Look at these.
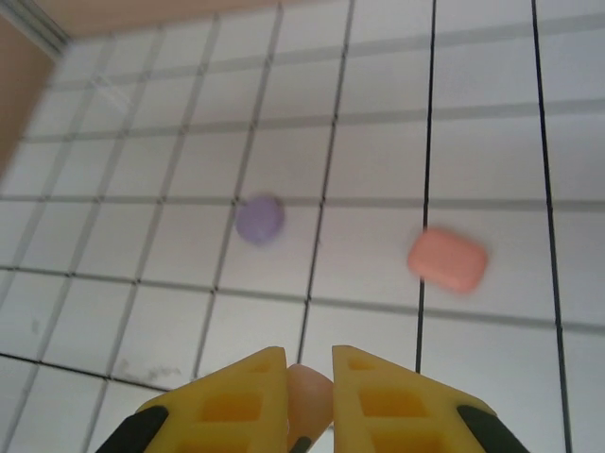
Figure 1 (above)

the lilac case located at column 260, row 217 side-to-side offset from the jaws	left: 4.5 centimetres
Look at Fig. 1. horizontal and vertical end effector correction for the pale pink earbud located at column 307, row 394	left: 0.1 centimetres, down: 0.6 centimetres
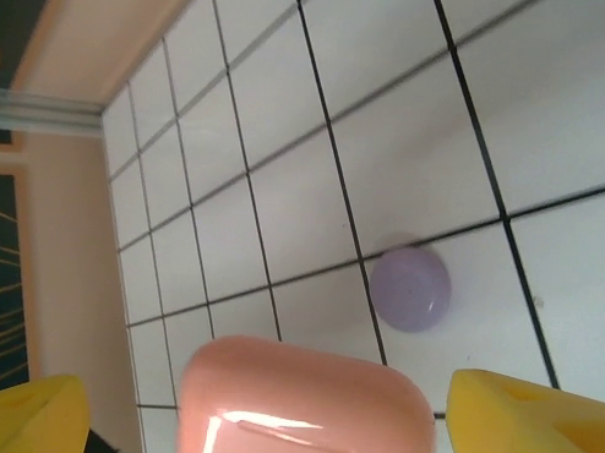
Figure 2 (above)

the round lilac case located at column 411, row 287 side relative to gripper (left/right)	right
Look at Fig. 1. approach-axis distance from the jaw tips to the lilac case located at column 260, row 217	27.2 centimetres
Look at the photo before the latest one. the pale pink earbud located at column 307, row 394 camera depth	9.3 centimetres
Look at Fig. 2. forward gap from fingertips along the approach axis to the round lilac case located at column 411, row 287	16.0 centimetres
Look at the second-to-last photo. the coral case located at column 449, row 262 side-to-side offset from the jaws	right: 11.6 centimetres
